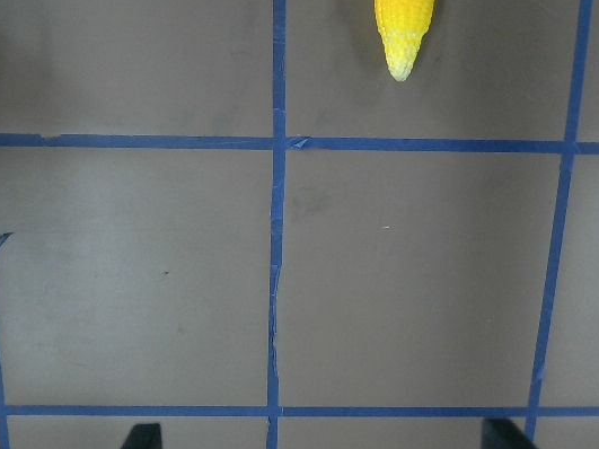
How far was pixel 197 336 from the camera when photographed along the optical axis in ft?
1.484

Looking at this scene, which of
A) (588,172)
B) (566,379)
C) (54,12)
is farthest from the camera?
(566,379)

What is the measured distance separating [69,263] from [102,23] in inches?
7.65

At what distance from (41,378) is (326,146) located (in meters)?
0.322

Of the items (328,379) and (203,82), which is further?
(328,379)

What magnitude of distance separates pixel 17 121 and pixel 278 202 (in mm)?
217

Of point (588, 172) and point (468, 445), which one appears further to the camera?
point (468, 445)

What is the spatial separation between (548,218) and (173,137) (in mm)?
319

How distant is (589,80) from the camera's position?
0.430m

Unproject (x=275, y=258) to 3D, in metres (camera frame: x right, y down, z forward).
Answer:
(-0.020, 0.029, 0.443)

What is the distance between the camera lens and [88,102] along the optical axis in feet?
1.345

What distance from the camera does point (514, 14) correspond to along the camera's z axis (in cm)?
41.7

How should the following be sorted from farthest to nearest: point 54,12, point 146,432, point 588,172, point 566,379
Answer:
point 566,379
point 588,172
point 54,12
point 146,432

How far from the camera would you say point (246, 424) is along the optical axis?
0.470 metres

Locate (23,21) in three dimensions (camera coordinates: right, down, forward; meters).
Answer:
(-0.210, -0.154, 0.396)

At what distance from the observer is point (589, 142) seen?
17.31 inches

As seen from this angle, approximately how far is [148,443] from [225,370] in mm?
339

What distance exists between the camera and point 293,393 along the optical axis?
0.467 metres

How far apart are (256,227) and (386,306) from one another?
0.132 metres

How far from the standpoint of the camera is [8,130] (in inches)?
16.14

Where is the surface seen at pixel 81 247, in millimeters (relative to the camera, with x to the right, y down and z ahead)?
(-182, 19, 431)

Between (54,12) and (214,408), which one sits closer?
(54,12)

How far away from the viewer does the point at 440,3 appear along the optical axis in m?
0.412
